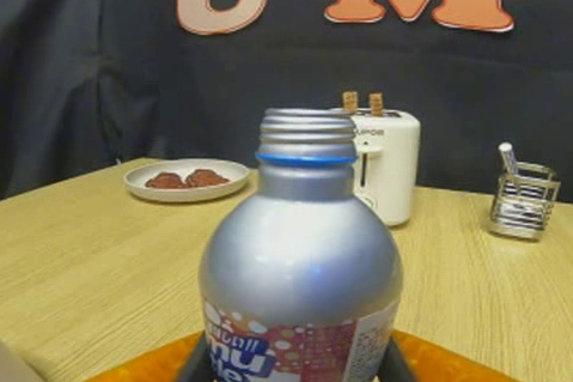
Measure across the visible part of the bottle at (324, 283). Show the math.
Actual size ≈ 5.6 cm
Edge pixels: (201, 283), (402, 283)
Size in the image = 402 - 201 = 201 px
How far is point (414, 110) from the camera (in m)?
0.673
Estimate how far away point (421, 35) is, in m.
0.613
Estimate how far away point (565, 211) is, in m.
0.543
